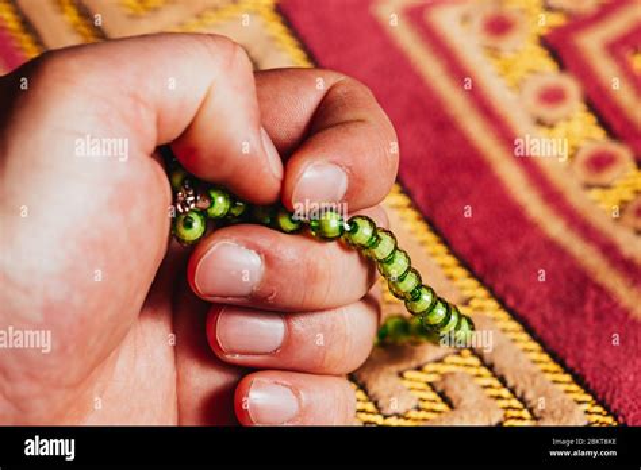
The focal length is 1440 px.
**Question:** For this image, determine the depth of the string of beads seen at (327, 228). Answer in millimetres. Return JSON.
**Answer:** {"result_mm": 279}

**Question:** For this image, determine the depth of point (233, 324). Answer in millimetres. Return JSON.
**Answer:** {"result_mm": 290}

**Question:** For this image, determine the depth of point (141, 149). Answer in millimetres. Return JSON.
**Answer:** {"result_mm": 257}

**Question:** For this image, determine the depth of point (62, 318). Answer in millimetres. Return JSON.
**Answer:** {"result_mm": 253}

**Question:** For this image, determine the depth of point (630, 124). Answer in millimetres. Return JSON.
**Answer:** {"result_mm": 366}

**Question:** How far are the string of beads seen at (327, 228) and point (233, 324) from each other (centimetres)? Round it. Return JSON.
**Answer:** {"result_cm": 3}

